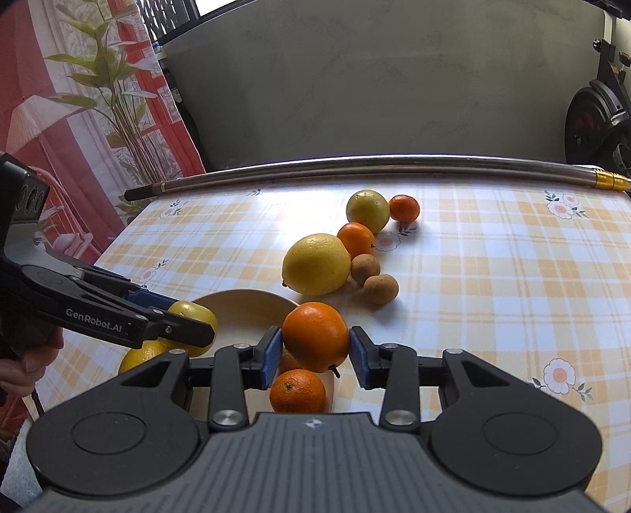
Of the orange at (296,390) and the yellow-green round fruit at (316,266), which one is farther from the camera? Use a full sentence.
In terms of distance to the camera, between the yellow-green round fruit at (316,266) and the orange at (296,390) the larger belongs to the yellow-green round fruit.
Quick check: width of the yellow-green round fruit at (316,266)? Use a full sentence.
The real-world width of the yellow-green round fruit at (316,266) is close to 5.8 cm.
